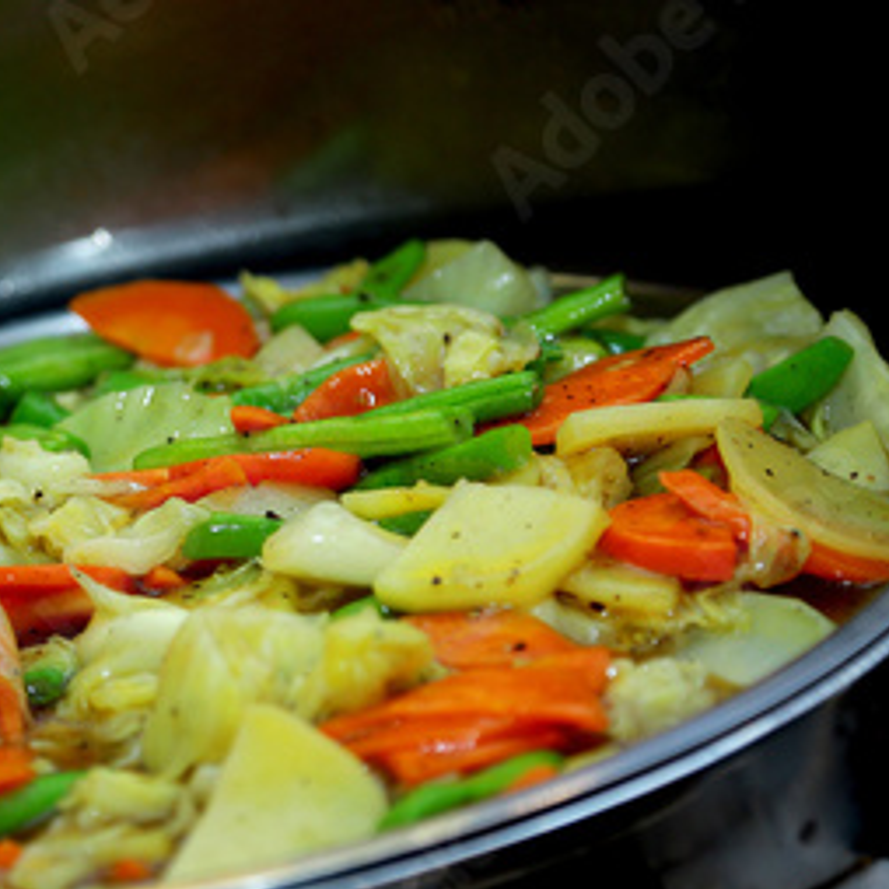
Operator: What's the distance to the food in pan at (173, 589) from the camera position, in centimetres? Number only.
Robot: 53.1
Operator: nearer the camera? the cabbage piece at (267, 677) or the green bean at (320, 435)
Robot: cabbage piece
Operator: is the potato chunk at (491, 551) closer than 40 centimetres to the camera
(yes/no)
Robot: no
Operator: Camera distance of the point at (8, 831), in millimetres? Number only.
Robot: 461
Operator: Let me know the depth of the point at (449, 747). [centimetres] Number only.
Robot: 44.9
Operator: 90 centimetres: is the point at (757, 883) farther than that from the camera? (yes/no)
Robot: no
